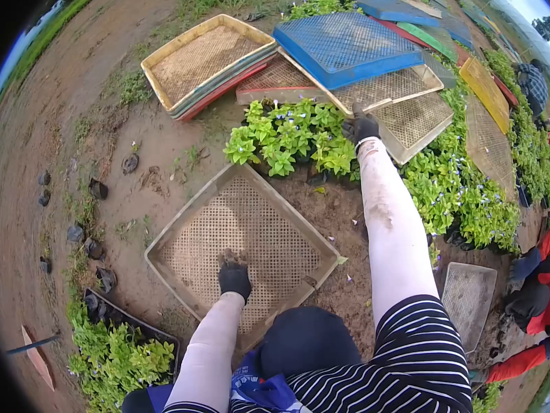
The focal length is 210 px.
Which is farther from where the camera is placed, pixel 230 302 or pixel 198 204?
pixel 198 204

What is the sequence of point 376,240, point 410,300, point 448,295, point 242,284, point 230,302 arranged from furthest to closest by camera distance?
point 448,295 > point 242,284 > point 230,302 > point 376,240 > point 410,300

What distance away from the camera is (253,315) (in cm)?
59.3

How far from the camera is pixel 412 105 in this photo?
0.553 meters

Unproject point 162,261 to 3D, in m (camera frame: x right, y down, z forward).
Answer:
(-0.360, 0.167, 0.587)

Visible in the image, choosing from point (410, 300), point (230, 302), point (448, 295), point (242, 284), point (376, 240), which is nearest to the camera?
point (410, 300)

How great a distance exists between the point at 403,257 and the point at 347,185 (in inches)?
16.58

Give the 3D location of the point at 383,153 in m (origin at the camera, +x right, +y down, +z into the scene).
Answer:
(0.203, -0.102, 0.357)

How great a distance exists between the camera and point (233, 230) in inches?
24.83

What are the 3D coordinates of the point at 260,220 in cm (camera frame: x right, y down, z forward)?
(-4.3, 4.1, 63.8)

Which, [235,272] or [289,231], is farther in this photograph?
[289,231]

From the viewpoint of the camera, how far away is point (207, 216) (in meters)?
0.626

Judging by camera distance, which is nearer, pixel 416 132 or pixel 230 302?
pixel 230 302

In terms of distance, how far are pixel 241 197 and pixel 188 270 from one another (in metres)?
0.281

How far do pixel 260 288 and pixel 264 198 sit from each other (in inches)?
10.76

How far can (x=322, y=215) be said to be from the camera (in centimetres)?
64.2

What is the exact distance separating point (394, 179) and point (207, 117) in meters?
0.648

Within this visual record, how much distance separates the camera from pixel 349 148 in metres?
0.516

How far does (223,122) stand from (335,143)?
40.4 cm

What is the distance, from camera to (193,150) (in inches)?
25.36

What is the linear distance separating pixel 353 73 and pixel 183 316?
90.0 centimetres

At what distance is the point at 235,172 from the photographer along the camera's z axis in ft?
2.159

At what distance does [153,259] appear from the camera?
558 millimetres
